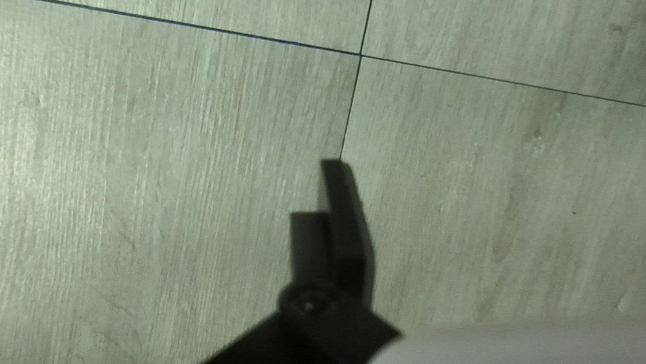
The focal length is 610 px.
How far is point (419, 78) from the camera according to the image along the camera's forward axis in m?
0.44

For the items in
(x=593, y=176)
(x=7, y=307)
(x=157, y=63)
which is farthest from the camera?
(x=593, y=176)

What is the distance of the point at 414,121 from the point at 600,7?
15.2cm

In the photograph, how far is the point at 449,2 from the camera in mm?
431

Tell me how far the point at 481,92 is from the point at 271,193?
168mm

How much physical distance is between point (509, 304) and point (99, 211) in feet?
1.07

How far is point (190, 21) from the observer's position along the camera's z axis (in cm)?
40.5

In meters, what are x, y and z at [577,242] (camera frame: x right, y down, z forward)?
(0.198, 0.047, 0.499)

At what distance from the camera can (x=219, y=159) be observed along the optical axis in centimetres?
43.4

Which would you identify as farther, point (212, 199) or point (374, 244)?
point (374, 244)

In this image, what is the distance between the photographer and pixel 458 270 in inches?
19.24

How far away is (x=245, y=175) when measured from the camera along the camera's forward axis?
440mm

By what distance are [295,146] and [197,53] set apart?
9.5 cm

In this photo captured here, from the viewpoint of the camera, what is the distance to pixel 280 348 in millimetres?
106

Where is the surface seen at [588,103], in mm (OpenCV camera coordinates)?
(194, -58, 469)

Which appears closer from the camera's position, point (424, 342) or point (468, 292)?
point (424, 342)

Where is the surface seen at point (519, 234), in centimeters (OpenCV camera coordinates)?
(15.0, 4.0, 48.9)

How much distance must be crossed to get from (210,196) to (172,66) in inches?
3.80

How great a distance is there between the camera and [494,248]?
48.8cm

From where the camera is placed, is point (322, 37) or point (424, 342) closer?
point (424, 342)

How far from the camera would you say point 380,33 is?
429mm

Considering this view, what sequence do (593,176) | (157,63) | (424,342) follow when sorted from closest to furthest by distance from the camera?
(424,342)
(157,63)
(593,176)

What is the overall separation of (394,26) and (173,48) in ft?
0.50
